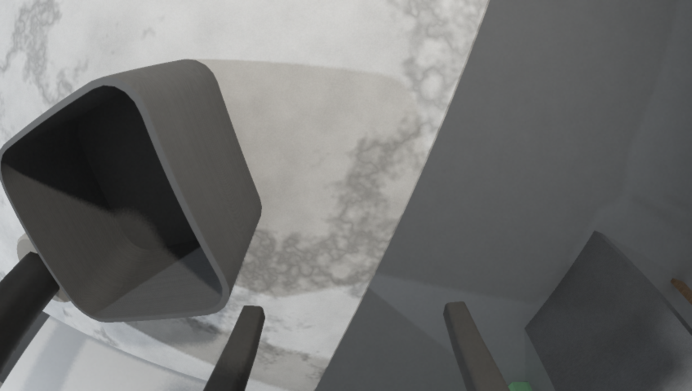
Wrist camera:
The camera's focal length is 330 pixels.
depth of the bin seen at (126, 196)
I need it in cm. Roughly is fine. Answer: about 22 cm
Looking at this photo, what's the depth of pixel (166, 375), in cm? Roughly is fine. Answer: about 52 cm
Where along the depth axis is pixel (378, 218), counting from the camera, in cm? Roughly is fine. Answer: about 24 cm
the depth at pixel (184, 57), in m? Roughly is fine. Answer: about 0.18 m
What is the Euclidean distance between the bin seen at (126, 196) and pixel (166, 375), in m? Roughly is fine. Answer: about 0.49 m
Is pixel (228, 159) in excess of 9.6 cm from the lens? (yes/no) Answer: yes
